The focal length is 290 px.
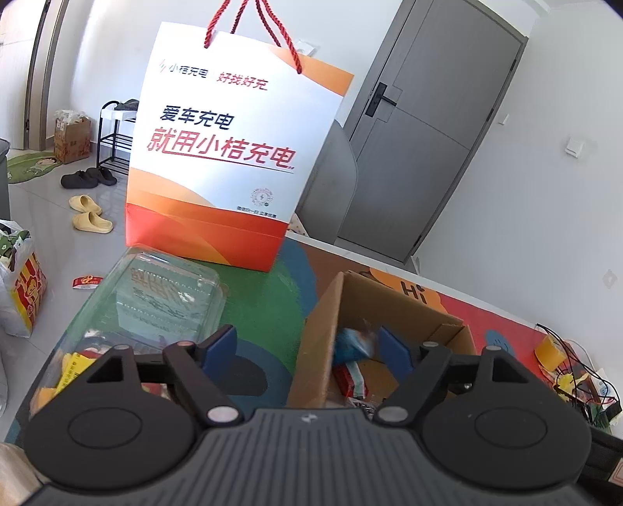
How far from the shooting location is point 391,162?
1.771 metres

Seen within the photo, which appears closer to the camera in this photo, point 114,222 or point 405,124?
point 114,222

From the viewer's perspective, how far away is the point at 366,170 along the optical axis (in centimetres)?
181.7

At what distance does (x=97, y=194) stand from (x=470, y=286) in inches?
91.38

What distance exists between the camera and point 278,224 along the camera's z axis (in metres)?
0.344

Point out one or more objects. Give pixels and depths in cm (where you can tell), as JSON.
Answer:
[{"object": "tall white-and-orange paper bag", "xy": [234, 156], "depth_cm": 27.9}, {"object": "clear plastic clamshell", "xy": [156, 296]}, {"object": "box", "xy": [389, 300], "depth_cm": 27.2}]

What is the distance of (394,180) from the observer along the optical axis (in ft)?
6.043

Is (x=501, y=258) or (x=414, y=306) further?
(x=501, y=258)

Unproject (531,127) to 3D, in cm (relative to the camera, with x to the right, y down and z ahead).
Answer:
(123.1, -73.9, 111.3)

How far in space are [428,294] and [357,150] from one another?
146.5cm

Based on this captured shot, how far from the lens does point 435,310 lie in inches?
10.74

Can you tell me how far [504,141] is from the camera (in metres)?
1.347

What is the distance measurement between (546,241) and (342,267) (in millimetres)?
1081

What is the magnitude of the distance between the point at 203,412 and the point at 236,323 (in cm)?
25.1

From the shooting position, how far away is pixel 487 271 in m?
1.282

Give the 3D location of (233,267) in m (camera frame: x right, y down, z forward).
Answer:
(-0.098, 0.008, 0.371)

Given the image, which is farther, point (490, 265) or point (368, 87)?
point (368, 87)

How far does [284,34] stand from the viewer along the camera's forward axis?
0.210 m
